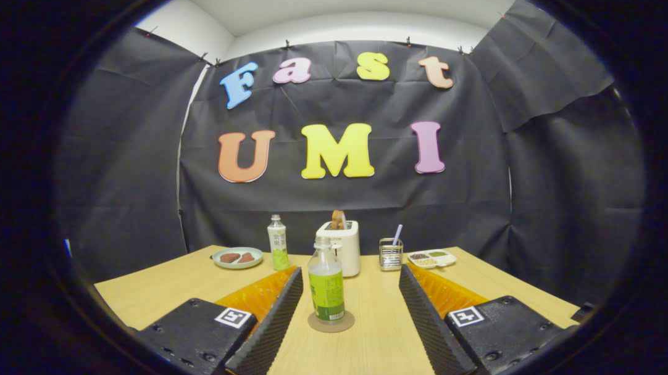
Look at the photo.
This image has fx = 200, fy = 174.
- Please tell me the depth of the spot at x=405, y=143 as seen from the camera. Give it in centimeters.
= 85.3
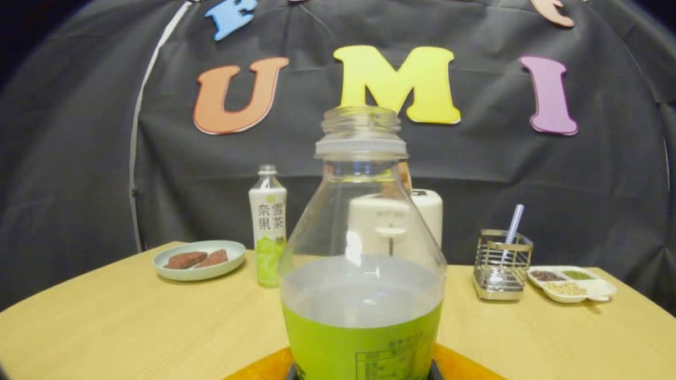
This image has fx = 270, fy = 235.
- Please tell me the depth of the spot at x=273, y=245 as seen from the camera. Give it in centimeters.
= 40.1
